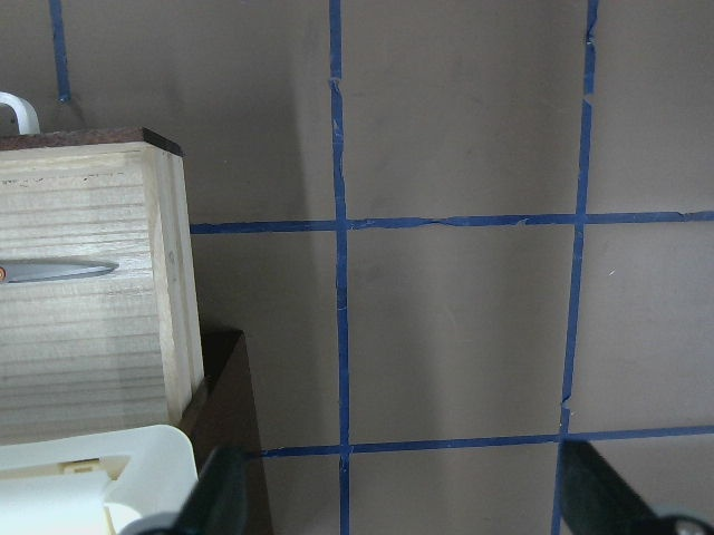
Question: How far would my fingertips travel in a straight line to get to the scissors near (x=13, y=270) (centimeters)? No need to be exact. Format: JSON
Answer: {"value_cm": 35}

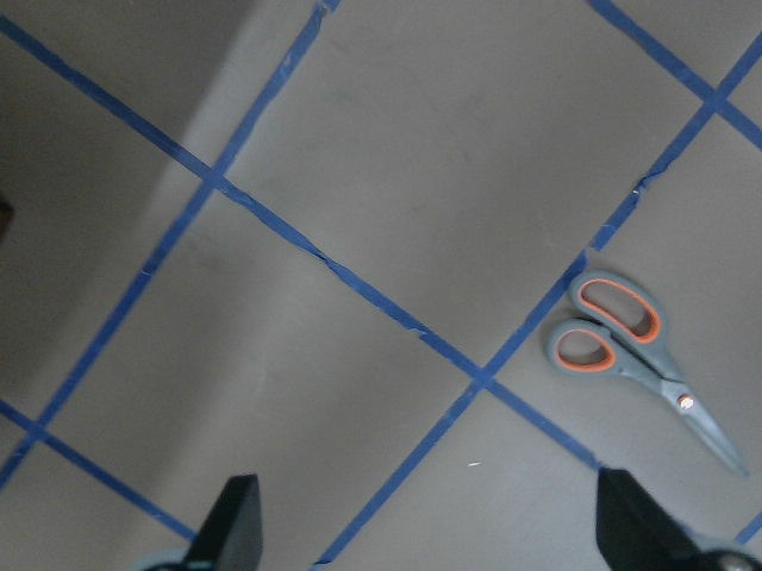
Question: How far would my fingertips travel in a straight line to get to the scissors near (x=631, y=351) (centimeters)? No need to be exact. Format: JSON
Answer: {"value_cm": 29}

